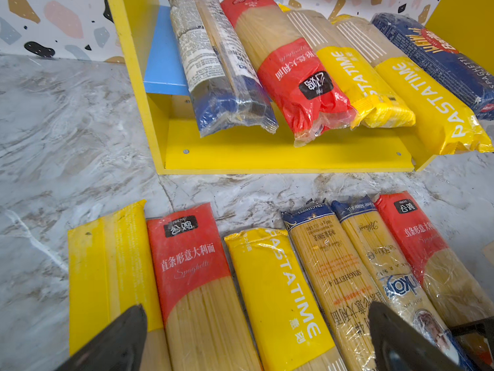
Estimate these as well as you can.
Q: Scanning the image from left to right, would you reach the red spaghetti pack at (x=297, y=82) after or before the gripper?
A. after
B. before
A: A
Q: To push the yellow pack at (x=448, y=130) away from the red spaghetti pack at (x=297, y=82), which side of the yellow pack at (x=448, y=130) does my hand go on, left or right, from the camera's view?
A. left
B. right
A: A
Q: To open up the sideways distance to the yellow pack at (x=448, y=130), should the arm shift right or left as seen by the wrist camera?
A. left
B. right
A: A
